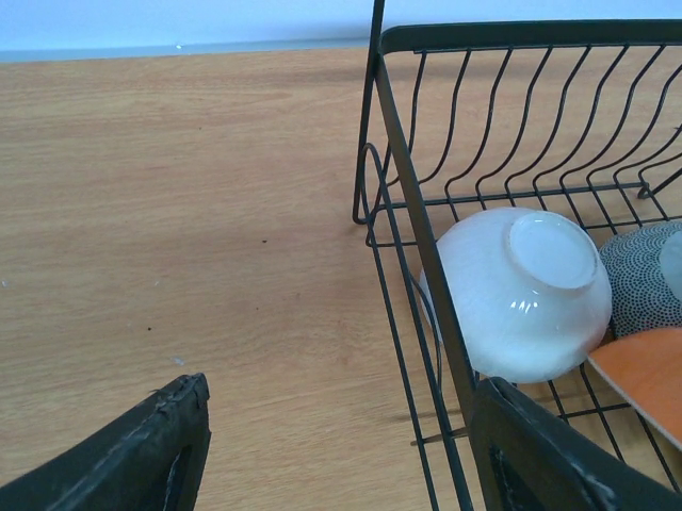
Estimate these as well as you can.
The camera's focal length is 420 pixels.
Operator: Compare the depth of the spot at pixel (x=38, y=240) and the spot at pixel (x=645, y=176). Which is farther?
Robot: The spot at pixel (x=645, y=176) sits farther back.
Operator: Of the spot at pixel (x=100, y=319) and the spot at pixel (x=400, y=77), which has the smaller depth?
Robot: Going with the spot at pixel (x=100, y=319).
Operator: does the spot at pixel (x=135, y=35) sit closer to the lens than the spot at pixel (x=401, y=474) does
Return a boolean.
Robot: false
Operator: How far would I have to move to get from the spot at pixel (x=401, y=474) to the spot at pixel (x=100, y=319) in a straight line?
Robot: 22.1 centimetres or so.
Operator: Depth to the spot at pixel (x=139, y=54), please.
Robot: It's about 42.0 centimetres away.
